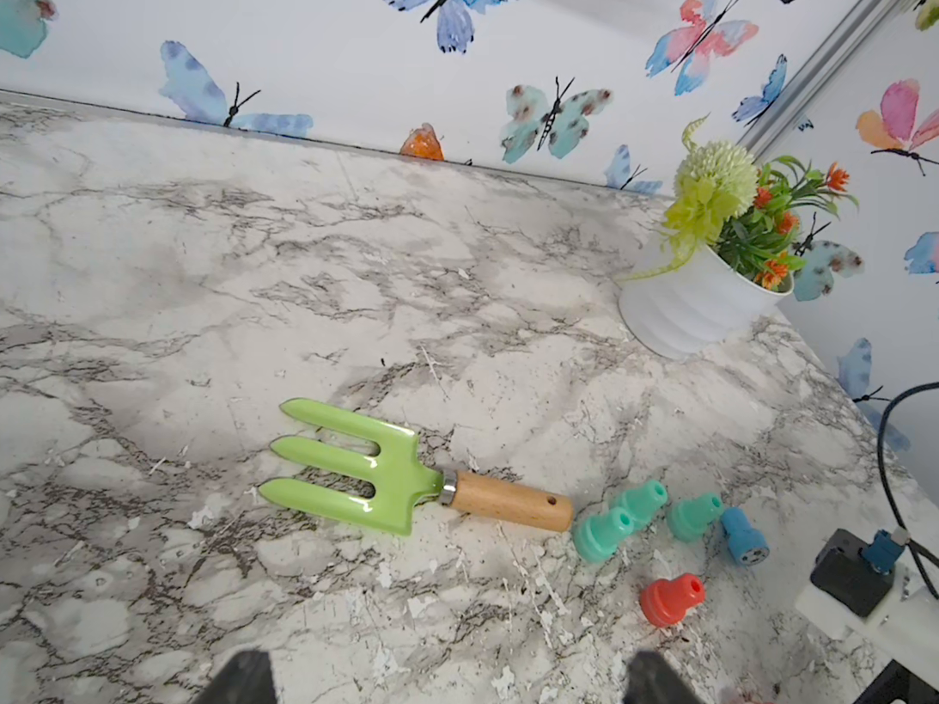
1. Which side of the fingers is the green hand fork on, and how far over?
Left by 43 millimetres.
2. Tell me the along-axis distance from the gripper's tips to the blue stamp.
Roughly 273 millimetres.
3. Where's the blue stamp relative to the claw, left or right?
Right.
